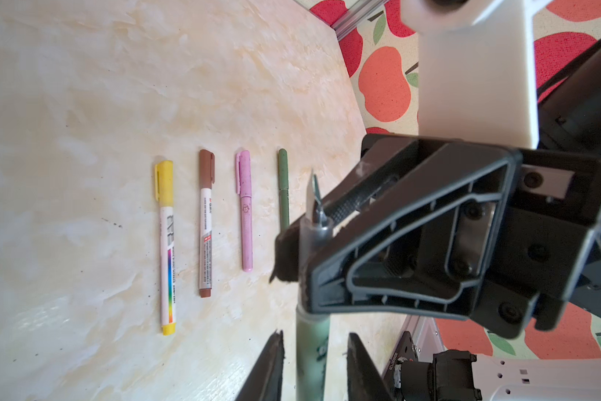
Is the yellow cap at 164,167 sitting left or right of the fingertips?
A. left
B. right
A
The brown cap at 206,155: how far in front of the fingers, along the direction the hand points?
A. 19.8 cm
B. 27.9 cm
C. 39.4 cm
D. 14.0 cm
A
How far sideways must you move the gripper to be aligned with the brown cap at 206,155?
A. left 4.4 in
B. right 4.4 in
A
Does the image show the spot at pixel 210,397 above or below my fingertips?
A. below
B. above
A
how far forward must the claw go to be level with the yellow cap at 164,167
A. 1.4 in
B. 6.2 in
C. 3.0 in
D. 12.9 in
B
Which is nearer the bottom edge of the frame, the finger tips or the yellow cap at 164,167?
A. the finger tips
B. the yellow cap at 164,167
A
